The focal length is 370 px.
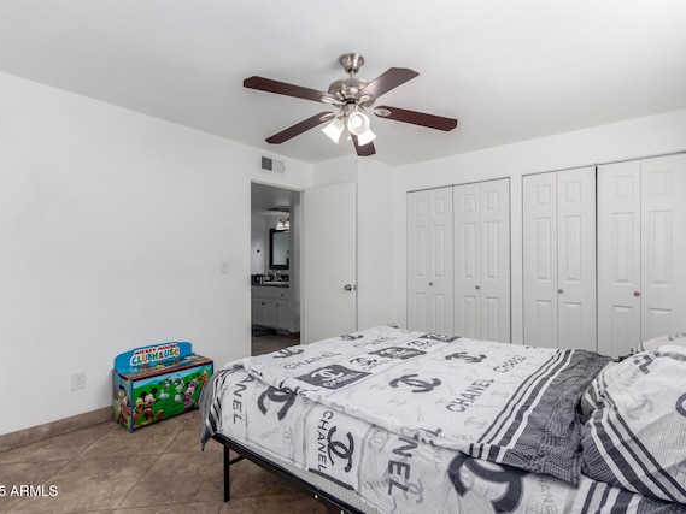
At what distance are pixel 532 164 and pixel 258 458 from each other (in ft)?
11.5

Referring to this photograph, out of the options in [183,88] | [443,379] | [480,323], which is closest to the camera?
[443,379]

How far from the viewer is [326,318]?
4.27 m

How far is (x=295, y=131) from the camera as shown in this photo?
2555mm

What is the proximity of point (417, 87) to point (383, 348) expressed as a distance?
1794 millimetres

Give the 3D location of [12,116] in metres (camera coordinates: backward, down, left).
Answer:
(-2.54, -0.94, 2.20)

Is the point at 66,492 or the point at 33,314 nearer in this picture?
the point at 66,492

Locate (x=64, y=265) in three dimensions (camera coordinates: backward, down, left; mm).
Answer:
(-2728, 61, 2004)

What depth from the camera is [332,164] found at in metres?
4.34

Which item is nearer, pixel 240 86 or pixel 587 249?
pixel 240 86

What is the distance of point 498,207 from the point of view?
380cm

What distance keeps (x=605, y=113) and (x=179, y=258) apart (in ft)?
12.7

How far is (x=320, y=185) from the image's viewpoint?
4457 mm

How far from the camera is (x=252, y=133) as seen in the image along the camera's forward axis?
3.49m

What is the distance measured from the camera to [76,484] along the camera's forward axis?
82.5 inches

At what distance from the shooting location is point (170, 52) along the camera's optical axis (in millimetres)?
2183

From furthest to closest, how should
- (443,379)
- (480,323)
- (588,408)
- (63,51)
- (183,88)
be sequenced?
(480,323) > (183,88) > (63,51) > (443,379) > (588,408)

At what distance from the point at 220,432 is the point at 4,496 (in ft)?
4.14

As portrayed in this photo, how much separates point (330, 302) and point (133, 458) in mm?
2338

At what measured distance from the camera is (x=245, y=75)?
7.93 feet

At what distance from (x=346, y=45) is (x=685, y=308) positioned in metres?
3.29

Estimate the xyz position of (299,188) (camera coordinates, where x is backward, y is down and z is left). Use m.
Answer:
(-4.43, -0.83, 0.52)

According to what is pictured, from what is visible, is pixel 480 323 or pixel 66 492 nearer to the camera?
pixel 66 492
